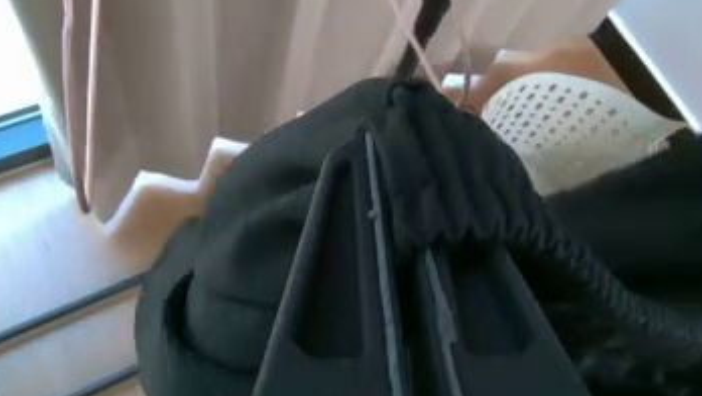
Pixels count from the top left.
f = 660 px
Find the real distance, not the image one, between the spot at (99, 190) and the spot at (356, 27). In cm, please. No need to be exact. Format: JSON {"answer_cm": 57}
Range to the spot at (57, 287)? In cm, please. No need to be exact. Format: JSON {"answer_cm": 130}
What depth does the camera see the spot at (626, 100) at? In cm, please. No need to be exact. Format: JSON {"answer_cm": 138}
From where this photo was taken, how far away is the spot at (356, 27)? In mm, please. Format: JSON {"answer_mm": 1255}
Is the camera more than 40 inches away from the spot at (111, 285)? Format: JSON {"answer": true}
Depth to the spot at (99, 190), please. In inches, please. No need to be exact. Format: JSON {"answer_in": 48}
